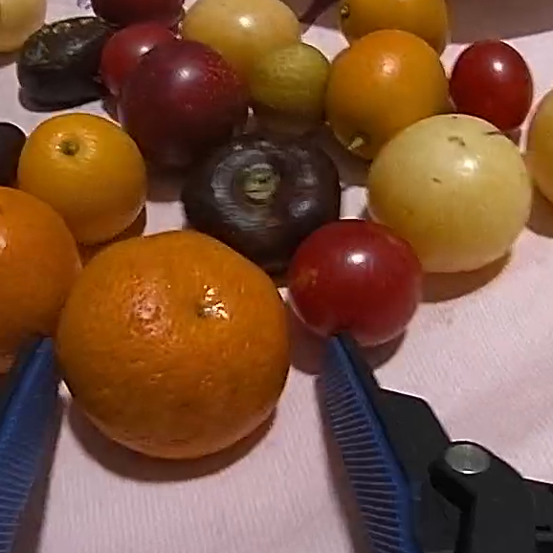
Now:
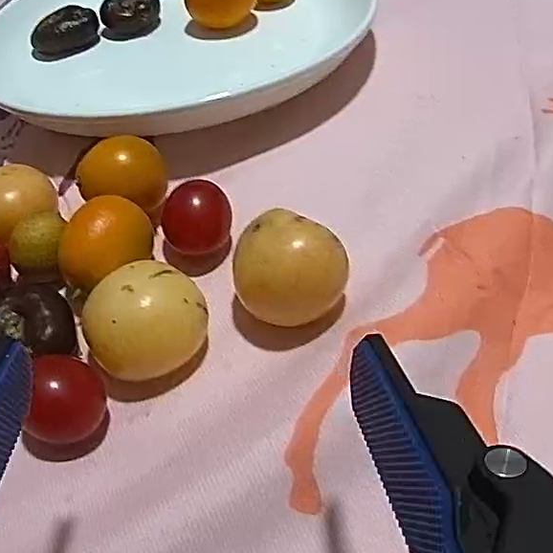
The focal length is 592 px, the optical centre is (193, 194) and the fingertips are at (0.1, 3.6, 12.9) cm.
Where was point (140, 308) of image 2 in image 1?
[465, 170]
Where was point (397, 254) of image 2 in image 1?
out of view
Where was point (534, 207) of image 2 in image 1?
out of view
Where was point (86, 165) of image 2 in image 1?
out of view
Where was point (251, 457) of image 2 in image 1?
out of view
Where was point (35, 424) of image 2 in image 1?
[335, 311]
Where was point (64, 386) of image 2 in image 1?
[372, 261]
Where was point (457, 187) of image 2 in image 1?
out of view
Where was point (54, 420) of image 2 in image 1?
[359, 307]
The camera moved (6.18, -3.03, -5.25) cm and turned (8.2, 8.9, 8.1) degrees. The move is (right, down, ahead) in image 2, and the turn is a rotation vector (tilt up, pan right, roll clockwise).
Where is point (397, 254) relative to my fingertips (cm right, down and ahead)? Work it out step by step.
In image 1: out of view, so can't triangulate
Depth by eye ≈ 21.6 cm
Right of the camera ≈ 7.8 cm
Down from the camera ≈ 2.3 cm
Offset = (right, down, depth) - fingertips = (7.8, 2.3, 21.6) - (0.1, 3.6, 12.9) = (7.7, -1.3, 8.7) cm
If I closed now, would that point be between the fingertips? no
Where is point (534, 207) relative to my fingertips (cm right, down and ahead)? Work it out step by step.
In image 1: out of view, so can't triangulate
Depth by eye ≈ 21.6 cm
Right of the camera ≈ 14.1 cm
Down from the camera ≈ 0.5 cm
Offset = (right, down, depth) - fingertips = (14.1, 0.5, 21.6) - (0.1, 3.6, 12.9) = (14.0, -3.1, 8.7) cm
If I closed now, would that point be between the fingertips? no
